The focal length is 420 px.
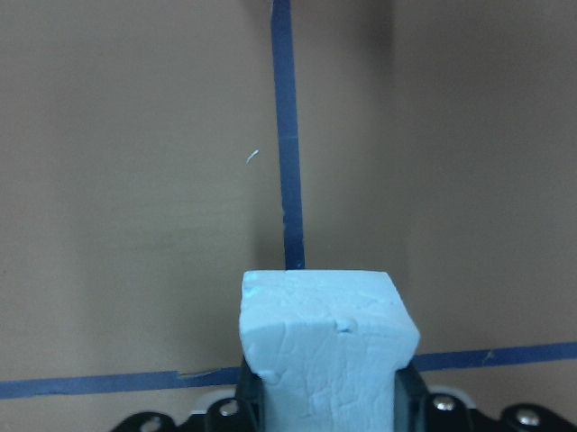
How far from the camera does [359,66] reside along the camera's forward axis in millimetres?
196

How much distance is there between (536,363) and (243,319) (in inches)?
6.94

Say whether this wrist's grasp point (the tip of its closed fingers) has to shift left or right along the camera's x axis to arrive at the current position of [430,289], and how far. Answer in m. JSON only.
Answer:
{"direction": "right", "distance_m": 0.059}

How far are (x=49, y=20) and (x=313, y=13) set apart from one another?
12.0 cm

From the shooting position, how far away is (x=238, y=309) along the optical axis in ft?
0.701

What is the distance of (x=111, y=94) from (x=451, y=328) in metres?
0.205

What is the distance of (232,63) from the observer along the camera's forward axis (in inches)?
7.67

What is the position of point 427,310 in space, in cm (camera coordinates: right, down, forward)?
(7.1, 4.8, 21.6)

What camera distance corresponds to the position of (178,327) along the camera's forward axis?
21.4 cm

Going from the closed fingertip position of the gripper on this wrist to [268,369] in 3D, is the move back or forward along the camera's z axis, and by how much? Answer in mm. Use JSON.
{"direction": "back", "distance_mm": 28}

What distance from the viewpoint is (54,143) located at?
0.650 ft

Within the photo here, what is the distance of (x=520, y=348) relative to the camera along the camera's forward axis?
22.1 cm

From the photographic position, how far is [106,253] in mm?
207

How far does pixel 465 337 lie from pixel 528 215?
0.071 metres

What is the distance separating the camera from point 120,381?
0.713 ft

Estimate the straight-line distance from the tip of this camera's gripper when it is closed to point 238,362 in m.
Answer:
0.072

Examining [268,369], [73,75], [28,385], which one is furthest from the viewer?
[28,385]

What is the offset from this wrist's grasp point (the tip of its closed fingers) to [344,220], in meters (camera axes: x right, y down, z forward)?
(0.014, -0.056, 0.047)

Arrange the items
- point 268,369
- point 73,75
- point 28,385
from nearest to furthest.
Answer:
point 268,369 → point 73,75 → point 28,385

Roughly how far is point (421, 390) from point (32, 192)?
192 mm

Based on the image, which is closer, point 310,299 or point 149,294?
point 310,299

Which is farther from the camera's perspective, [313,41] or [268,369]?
[313,41]

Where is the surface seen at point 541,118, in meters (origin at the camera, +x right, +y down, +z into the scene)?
(0.122, -0.048, 0.203)

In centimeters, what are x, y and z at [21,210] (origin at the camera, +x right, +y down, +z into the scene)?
(-13.1, -0.4, 20.3)

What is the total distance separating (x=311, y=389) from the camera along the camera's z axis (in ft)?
0.403

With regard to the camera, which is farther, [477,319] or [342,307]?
[477,319]

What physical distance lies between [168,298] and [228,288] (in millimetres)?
31
